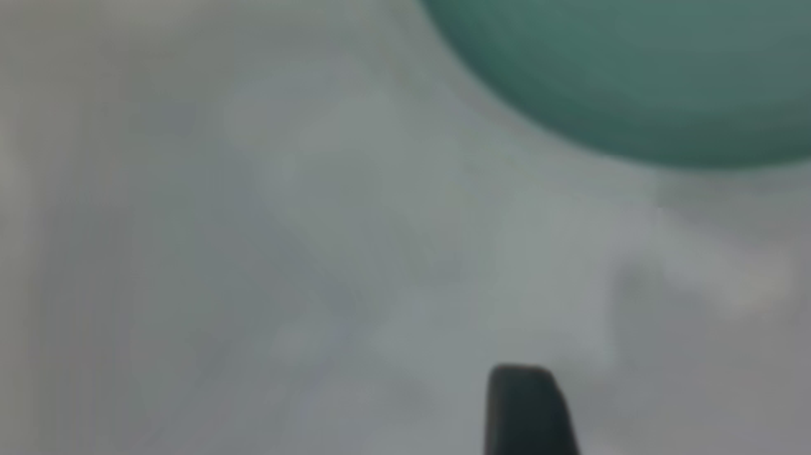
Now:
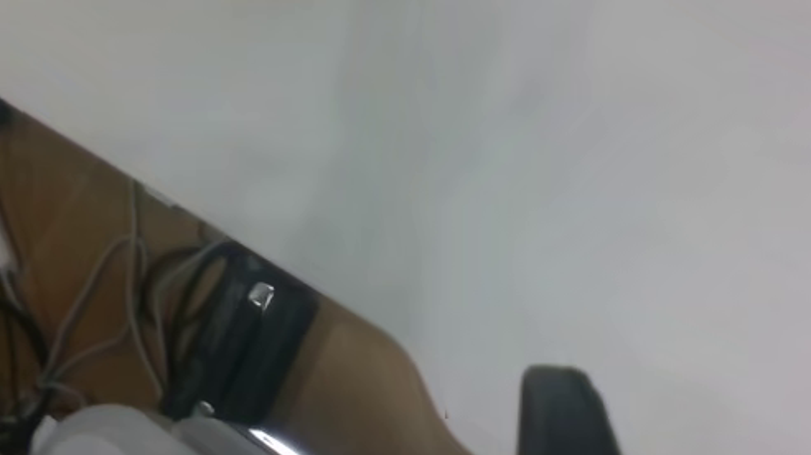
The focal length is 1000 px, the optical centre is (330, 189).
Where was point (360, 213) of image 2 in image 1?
out of view
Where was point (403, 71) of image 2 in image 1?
[14, 307]
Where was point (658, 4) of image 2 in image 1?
[286, 164]
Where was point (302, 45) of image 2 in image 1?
out of view
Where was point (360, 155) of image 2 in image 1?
out of view
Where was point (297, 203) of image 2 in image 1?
out of view
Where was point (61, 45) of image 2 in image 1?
out of view
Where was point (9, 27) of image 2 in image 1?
out of view
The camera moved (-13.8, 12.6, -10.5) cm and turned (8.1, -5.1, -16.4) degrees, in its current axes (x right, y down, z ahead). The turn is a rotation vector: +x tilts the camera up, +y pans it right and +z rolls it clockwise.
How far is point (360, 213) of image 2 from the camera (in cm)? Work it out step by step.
Match in image 1: out of view, so can't triangulate
Estimated depth ≈ 47.8 cm
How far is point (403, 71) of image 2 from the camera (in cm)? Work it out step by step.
Match in image 1: (14, 307)
Lens distortion: small
Without the rotation = (14, 307) rotated by (-8.1, 5.1, 16.4) degrees = (63, 365)
Parallax in x = 63 - 403 = -340 px
Pixels from centre = 63 - 330 = -267 px
Depth = (focal length * move right - pixels from centre * move ahead) / parallax = (1000 * (-13.8) - (-267) * (-10.5)) / (-340) = (-13800 - 2803.5) / (-340) = -16603.5 / (-340) = 48.8 cm
